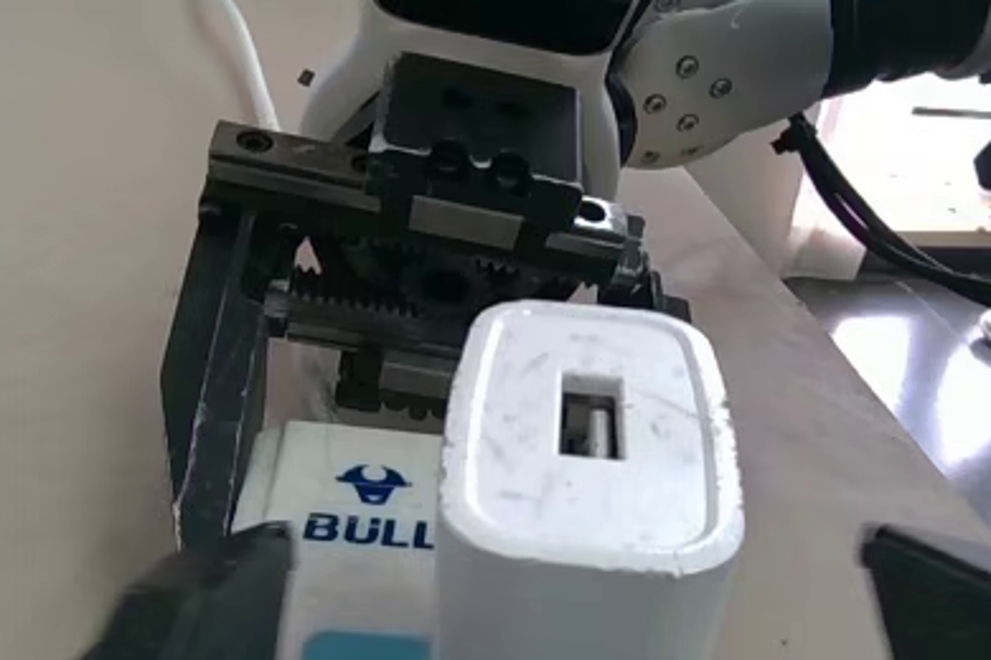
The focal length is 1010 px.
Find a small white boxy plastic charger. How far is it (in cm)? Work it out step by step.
Pixel: (590, 473)
Edges: (439, 603), (717, 624)
Span in the image = √((717 - 439)² + (624 - 603)²) = 279 px
Real span ≈ 2.5 cm
Depth = focal length × real span / span in the image = 1010 × 2.5 / 279 = 9.1 cm
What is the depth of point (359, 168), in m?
0.18
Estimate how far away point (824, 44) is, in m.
0.27
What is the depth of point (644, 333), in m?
0.11
